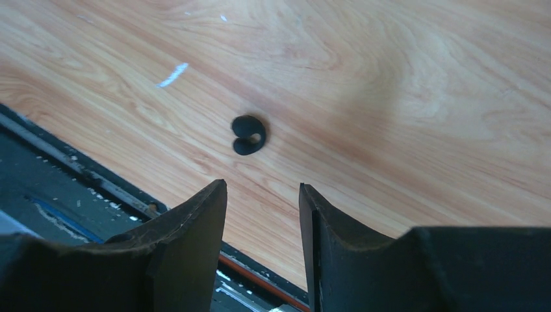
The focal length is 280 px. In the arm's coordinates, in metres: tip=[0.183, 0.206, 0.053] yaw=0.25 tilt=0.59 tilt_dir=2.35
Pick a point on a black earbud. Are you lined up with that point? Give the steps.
Black earbud: at (247, 127)
Going straight down, the gripper lands at: (284, 159)
Offset right in the image ≈ -0.021 m
Offset up in the image ≈ 0.023 m
Image right, in the arm's axes = (cos(yaw), sin(yaw)) = (cos(0.25), sin(0.25)) = (0.969, 0.247)
Image up, in the arm's axes = (-sin(yaw), cos(yaw)) = (-0.247, 0.969)
Move = offset right * image right + offset up * image up = -0.021 * (0.969, 0.247) + 0.023 * (-0.247, 0.969) = (-0.026, 0.017) m
New position = tip + move = (0.183, 0.206) + (-0.026, 0.017) = (0.157, 0.223) m
Length of the move = sqrt((-0.026)^2 + 0.017^2) = 0.031 m
Lined up (within 0.02 m)? 0.031 >= 0.02, so no
